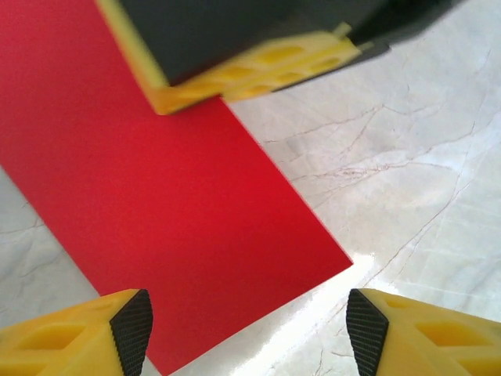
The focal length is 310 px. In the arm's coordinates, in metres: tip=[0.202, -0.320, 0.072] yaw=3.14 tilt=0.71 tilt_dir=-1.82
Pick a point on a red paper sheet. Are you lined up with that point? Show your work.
Red paper sheet: at (167, 205)
Going straight down, the gripper lands at: (239, 299)
Gap right in the image ≈ -0.026 m
Gap up in the image ≈ 0.033 m
Image right, in the arm's axes = (cos(yaw), sin(yaw)) = (cos(3.14), sin(3.14)) = (-1.000, 0.002)
Image up, in the arm's axes = (-sin(yaw), cos(yaw)) = (-0.002, -1.000)
Move = gap right * image right + gap up * image up = -0.026 * (-1.000, 0.002) + 0.033 * (-0.002, -1.000) = (0.026, -0.033) m
Goal = tip + move = (0.202, -0.320) + (0.026, -0.033) = (0.228, -0.353) m
Length of the move = sqrt(0.026^2 + (-0.033)^2) = 0.042 m
Lined up (within 0.02 m)? 0.042 >= 0.02, so no
